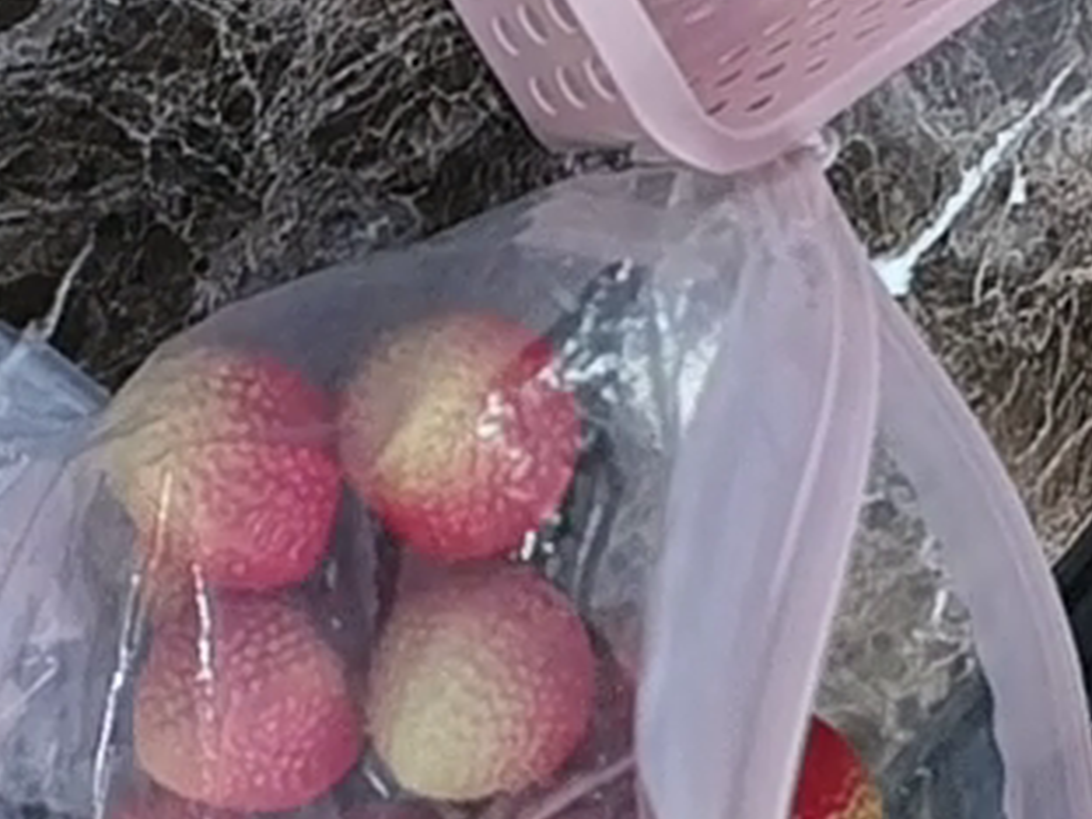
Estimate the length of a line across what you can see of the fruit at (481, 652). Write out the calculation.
Actual size: about 3.7 cm
Opposite edges: (481, 568), (481, 796)
Size in pixels = 796 - 568 = 228 px
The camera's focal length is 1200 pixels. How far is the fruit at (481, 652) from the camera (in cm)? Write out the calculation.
Depth = focal length * actual size / size in pixels = 1200 * 3.7 / 228 = 19.5 cm
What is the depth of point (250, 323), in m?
0.219
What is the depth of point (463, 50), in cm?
25.4
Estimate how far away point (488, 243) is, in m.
0.247
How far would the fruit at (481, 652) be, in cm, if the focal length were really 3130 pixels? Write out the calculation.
Depth = focal length * actual size / size in pixels = 3130 * 3.7 / 228 = 50.8 cm
